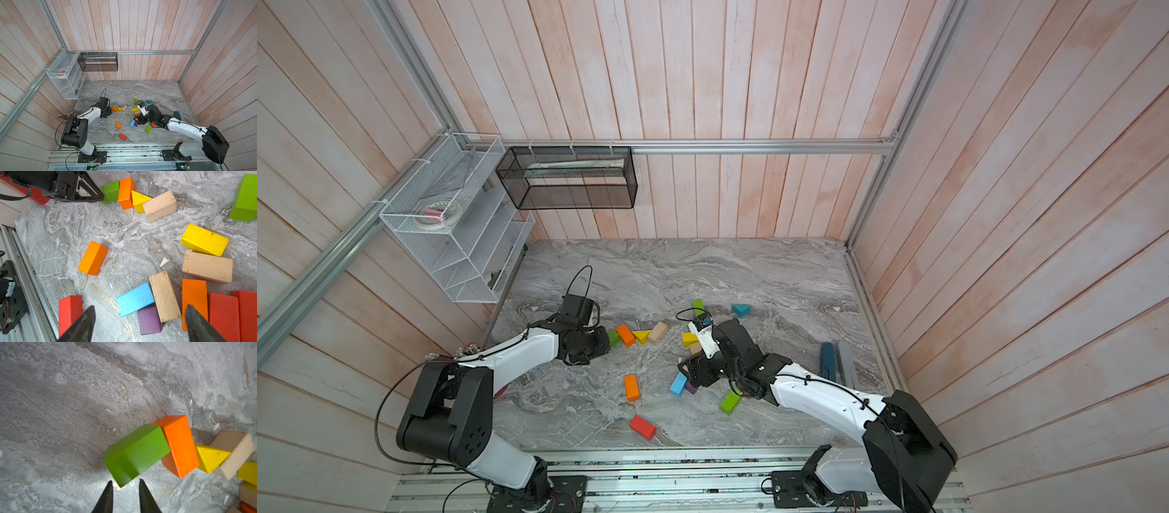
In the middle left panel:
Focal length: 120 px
Sideways, where's the blue brick at (135, 299) compared to the fingertips?
Answer:
left 0.9 centimetres
Horizontally speaking, is the purple cube at (149, 320) right of the tool tip?
Answer:
yes
Horizontally speaking, is the pale wood brick at (164, 296) right of the tool tip?
Answer:
yes
What's the remaining forward stroke to the blue brick at (135, 299)?
Answer:
around 6.3 centimetres
Would moving the gripper 1.9 centimetres in its pointing direction leave it still before the purple cube at (149, 320)?
Answer:
yes
How far should the end effector advance along its axis to be level with the pale wood brick at (164, 296)?
Answer:
around 5.6 centimetres
In the gripper's own coordinates, how far up or down is the purple cube at (149, 320) from its approach axis?
Answer:
down 7.3 centimetres
